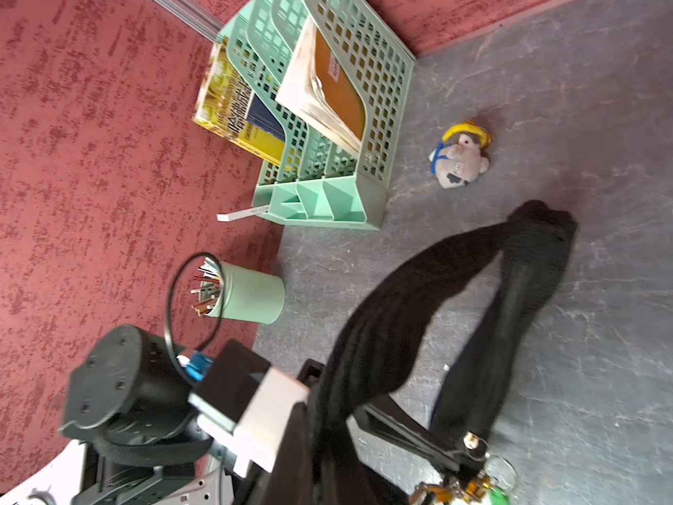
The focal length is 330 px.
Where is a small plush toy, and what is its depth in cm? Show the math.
Position in the image: (459, 156)
Endpoints: (444, 133), (479, 176)
Apparent size = sqrt((479 - 444)^2 + (176 - 133)^2) = 55 px
True size: about 7.6 cm
Depth = focal length * true size / apparent size = 330 * 7.6 / 55 = 45.6 cm
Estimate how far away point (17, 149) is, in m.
0.545
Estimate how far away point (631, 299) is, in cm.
32.4
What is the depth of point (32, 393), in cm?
57.8
